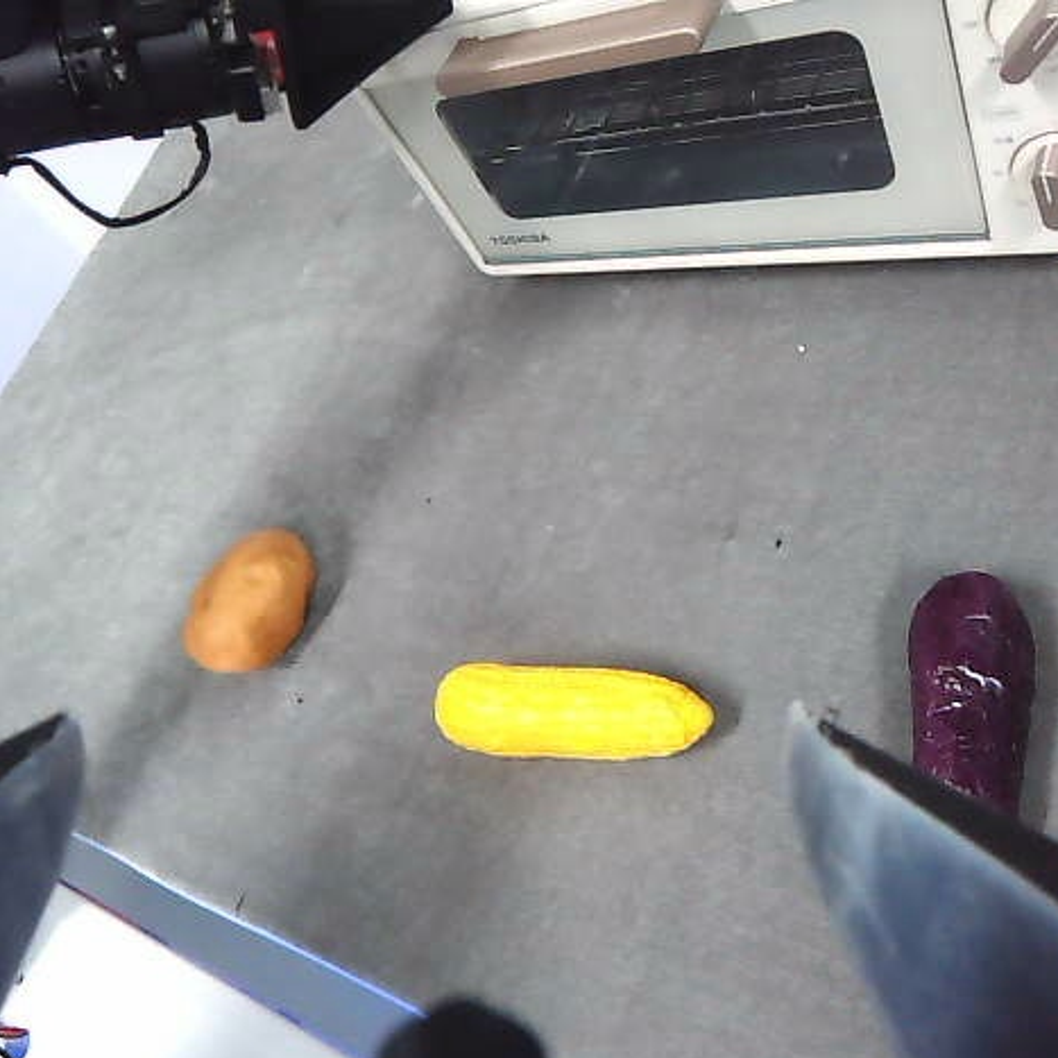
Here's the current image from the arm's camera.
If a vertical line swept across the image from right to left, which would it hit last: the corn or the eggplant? The corn
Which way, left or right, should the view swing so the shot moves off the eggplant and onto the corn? Left
